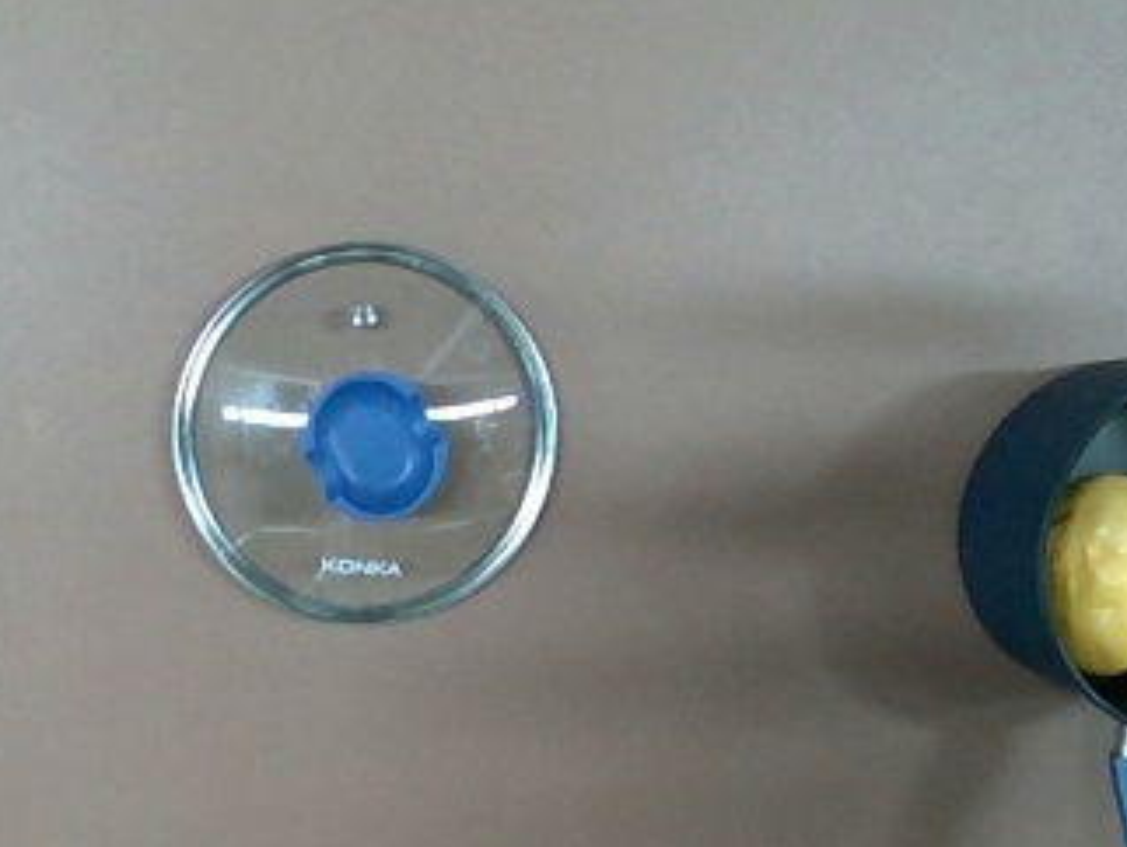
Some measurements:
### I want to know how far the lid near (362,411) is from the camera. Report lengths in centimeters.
Approximately 56 cm.

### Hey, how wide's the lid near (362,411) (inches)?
Approximately 7 in.

